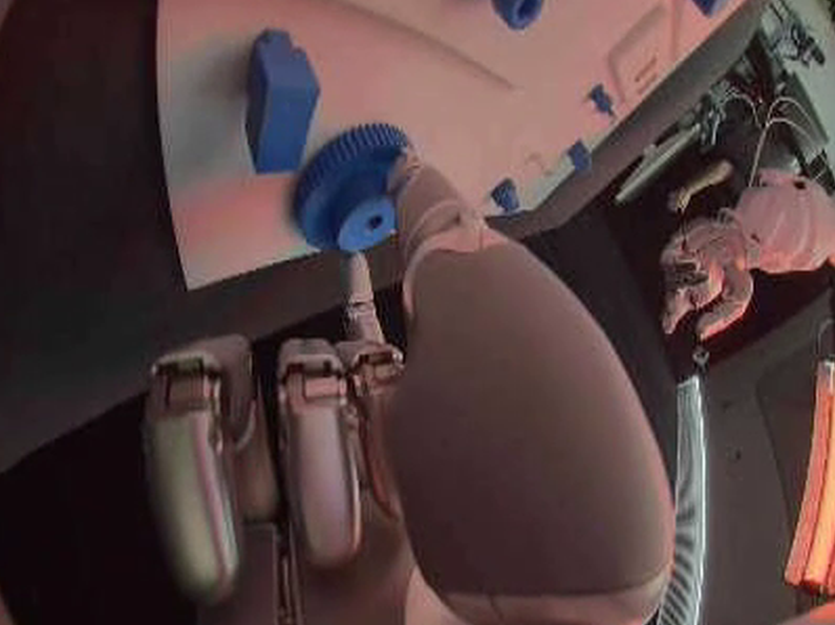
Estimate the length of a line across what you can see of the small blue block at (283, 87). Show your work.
Actual size ≈ 2.9 cm
Edges: (283, 32), (283, 173)
Size in pixels = 173 - 32 = 141 px
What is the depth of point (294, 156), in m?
0.06
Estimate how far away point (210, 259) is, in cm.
10.1
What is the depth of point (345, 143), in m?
0.10
